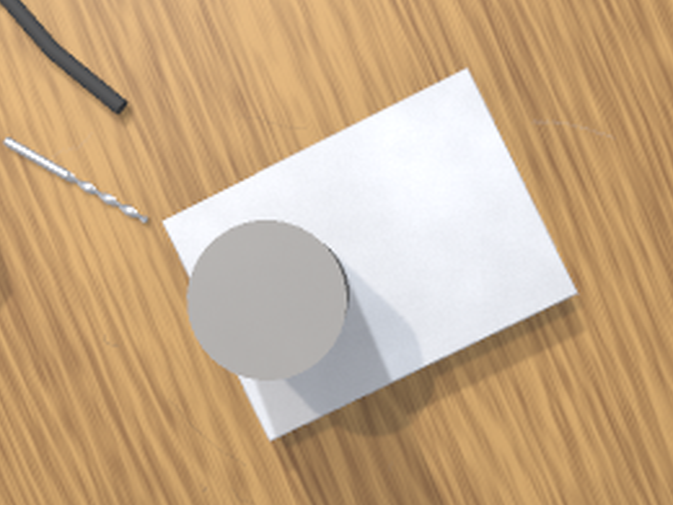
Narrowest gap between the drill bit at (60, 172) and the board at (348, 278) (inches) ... 0.3
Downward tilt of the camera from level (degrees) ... 88
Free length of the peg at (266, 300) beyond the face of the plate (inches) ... 2.4
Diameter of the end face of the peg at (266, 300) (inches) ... 1.5
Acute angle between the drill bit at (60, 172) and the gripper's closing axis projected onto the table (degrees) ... 30
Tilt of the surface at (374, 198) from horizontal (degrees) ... 0
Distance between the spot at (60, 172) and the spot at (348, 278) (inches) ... 3.9
